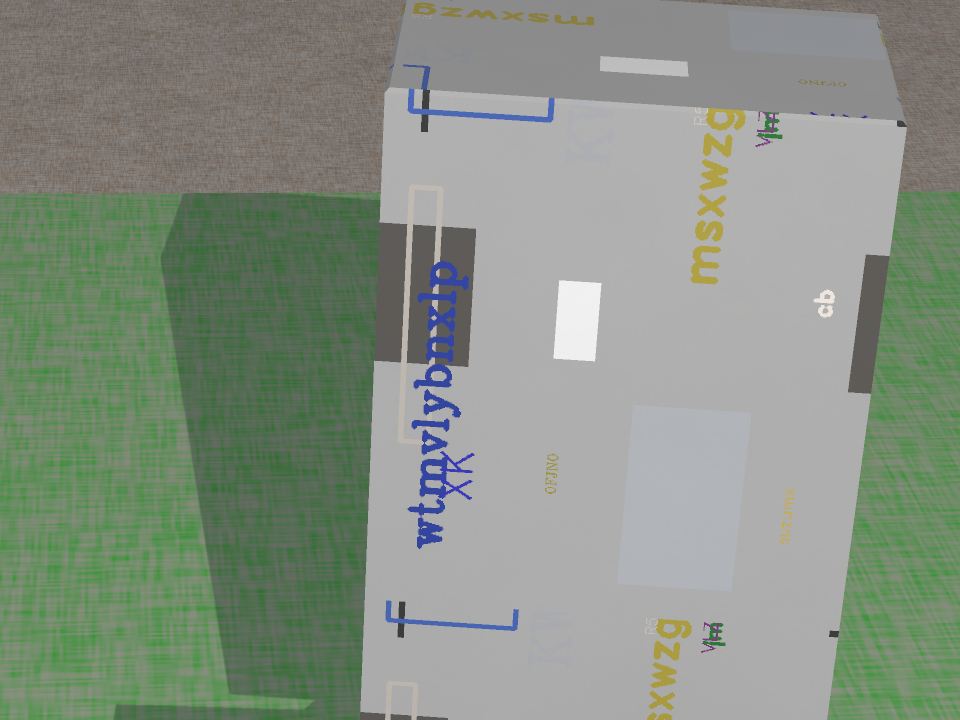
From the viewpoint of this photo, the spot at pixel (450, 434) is 54.5 cm away.
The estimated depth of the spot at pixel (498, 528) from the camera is 55.5 cm.
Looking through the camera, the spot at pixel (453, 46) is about 53.4 cm away.
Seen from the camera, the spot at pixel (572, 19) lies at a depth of 55.2 cm.
